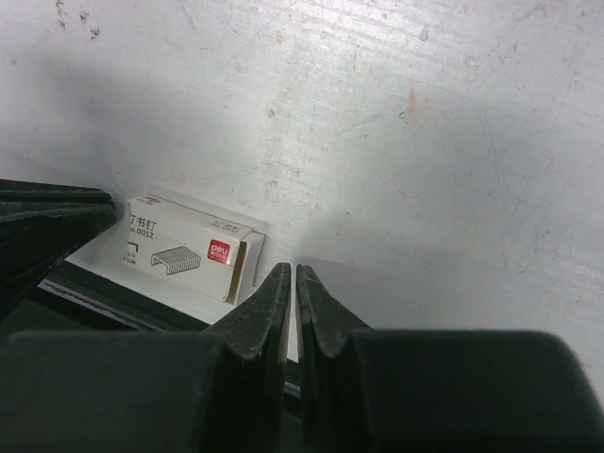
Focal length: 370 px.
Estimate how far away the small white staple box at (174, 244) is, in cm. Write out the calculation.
Actual span ≈ 5.5 cm
Endpoints: (130, 230), (254, 270)
Span in pixels = sqrt((254 - 130)^2 + (270 - 230)^2) = 130 px
Depth = focal length * actual span / span in pixels = 370 * 5.5 / 130 = 15.7 cm
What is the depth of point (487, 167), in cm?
13.1
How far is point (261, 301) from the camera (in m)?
0.101
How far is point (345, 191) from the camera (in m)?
0.146
